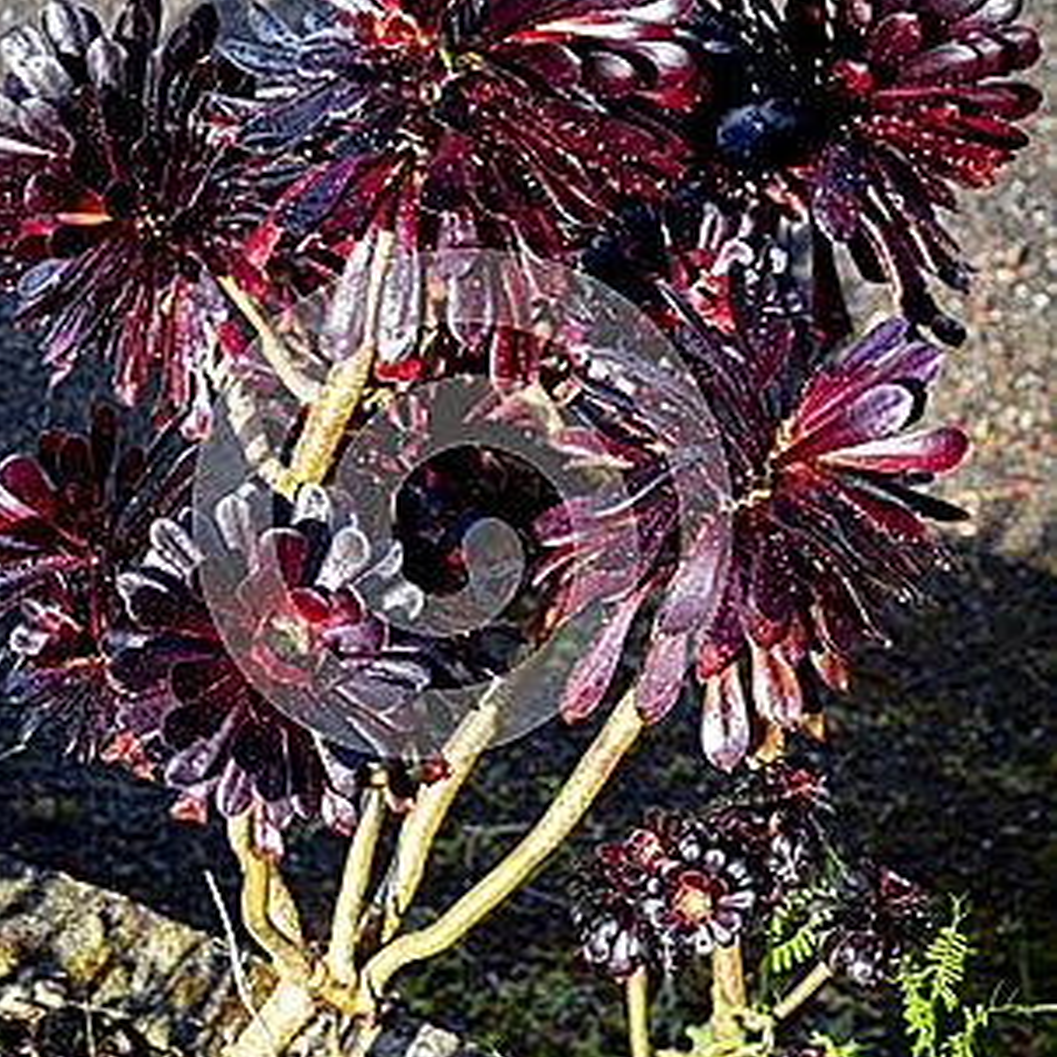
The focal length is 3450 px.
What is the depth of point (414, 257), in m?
1.161
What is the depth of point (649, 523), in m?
1.168
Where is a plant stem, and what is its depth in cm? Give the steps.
Pixel: (519, 855)
Edge pixels: (369, 1002), (638, 715)
Apparent span = √((638 − 369)² + (1002 − 715)²) = 393 px
True span ≈ 15.2 cm
Depth = focal length × true span ÷ apparent span = 3450 × 15.2 ÷ 393 = 133.4 cm
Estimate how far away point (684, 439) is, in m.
1.162
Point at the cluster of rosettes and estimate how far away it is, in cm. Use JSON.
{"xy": [449, 180], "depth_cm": 113.4}
